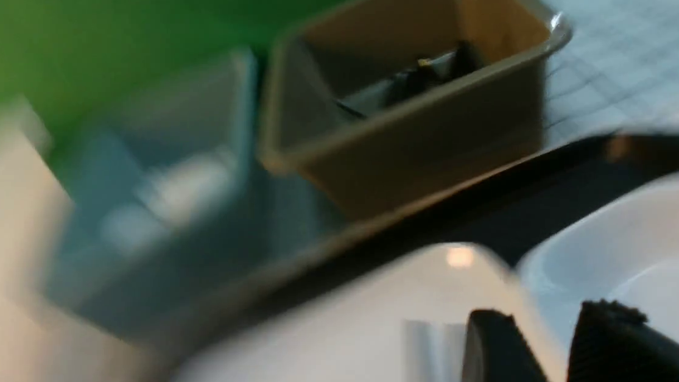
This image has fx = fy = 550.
the surface at <44, 129> depth value ... 66.8 centimeters
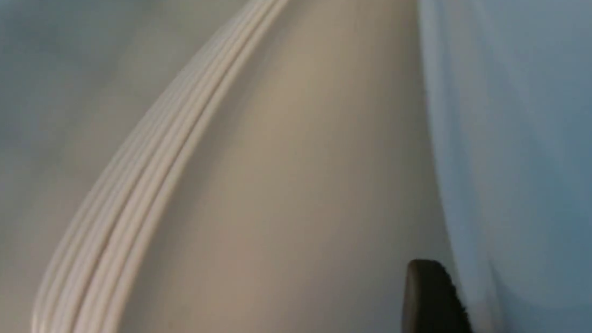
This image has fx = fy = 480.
the surface at <52, 71> depth value ... 18.4 centimeters
